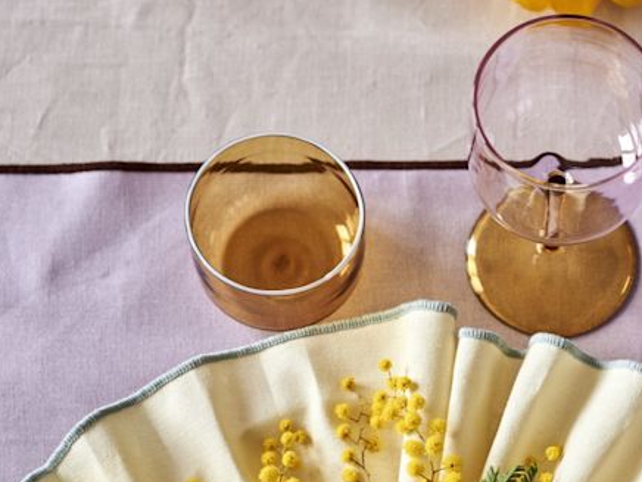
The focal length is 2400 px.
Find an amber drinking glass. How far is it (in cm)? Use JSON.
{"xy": [558, 171], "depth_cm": 101.2}
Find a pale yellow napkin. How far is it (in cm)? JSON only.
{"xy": [491, 419], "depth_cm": 94.0}
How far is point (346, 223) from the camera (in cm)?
99.9
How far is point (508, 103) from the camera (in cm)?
100.8
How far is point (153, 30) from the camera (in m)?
1.053
